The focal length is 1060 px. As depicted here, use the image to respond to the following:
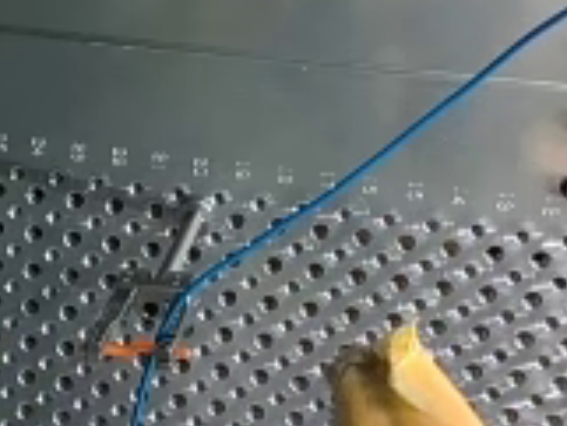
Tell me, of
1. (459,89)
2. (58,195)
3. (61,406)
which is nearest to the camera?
(459,89)

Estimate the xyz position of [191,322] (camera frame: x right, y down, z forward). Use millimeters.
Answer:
(-45, 55, 527)

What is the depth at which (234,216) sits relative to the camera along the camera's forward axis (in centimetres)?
51.4

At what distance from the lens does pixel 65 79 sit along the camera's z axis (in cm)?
49.5

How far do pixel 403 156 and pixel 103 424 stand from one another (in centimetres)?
20.8

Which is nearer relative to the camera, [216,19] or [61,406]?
[216,19]

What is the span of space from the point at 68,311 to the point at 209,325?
0.238 ft

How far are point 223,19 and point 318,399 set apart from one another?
19.4cm

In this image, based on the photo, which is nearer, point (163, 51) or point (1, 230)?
point (163, 51)

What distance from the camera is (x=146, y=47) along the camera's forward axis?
0.49 m

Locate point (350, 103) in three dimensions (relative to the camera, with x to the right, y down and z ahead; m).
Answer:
(0.030, -0.050, 0.492)

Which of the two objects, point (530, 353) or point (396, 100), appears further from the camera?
point (530, 353)

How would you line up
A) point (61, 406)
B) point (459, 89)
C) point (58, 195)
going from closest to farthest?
point (459, 89)
point (58, 195)
point (61, 406)

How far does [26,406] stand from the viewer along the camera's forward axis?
548mm

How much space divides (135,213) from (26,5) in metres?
0.11

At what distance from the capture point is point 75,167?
1.663 ft

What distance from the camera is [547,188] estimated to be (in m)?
0.50

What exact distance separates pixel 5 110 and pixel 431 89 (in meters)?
0.20

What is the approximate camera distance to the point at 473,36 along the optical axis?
48.1 centimetres

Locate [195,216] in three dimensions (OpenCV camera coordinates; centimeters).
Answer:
(-4.1, 0.2, 49.6)

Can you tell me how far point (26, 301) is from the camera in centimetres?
52.9

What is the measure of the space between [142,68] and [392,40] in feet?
0.37

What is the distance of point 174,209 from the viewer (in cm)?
51.1
